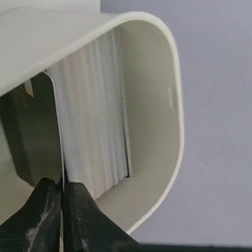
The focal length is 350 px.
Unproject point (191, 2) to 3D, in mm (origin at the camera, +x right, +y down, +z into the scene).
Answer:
(41, -79, 236)

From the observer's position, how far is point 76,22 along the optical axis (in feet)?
0.46

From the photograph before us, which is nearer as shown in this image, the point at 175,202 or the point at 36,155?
the point at 36,155

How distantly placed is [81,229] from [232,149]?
0.19 meters

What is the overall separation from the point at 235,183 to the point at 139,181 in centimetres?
10.1

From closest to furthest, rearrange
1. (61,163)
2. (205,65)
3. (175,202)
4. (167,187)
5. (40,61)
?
(40,61)
(61,163)
(167,187)
(205,65)
(175,202)

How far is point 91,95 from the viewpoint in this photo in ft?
0.52

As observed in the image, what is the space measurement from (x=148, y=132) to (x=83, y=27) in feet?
0.23

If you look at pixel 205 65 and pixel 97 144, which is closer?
pixel 97 144

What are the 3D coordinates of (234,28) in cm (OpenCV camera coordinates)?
(6.4, -5.8, 22.5)

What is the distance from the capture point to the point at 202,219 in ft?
0.95

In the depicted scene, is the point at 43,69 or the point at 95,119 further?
the point at 95,119

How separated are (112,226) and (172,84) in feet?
0.30

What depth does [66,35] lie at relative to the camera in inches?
5.11

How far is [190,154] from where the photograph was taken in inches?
11.09

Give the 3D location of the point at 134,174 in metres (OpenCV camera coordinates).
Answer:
(0.004, 0.026, 0.192)

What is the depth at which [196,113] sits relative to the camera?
26.6 cm

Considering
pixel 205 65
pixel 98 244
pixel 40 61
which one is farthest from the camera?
pixel 205 65

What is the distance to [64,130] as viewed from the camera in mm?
152

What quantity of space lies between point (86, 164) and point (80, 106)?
3.1cm

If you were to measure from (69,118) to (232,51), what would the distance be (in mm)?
126

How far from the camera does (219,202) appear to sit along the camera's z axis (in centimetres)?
27.6

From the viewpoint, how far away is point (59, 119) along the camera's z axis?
0.15 metres
